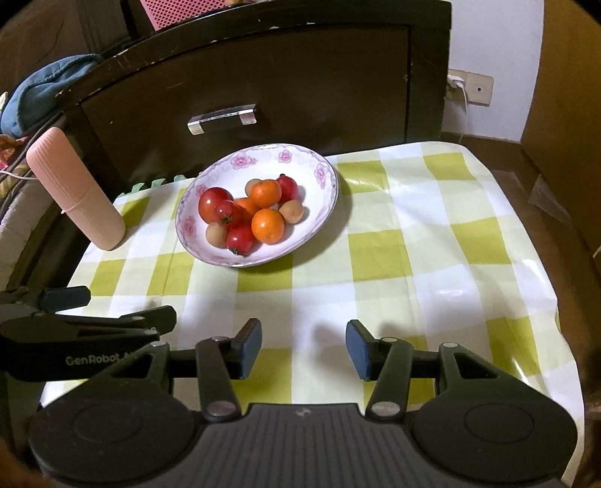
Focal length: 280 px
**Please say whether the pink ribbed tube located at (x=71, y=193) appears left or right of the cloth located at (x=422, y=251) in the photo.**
Left

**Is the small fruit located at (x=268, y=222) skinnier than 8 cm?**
Yes

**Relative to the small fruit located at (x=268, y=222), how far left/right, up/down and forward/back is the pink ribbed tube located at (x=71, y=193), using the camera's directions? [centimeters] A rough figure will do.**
Left: 24 cm, up: 4 cm, back: 3 cm

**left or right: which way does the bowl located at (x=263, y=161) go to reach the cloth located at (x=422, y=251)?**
Right

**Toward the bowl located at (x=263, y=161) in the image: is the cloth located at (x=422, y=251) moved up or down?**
Up

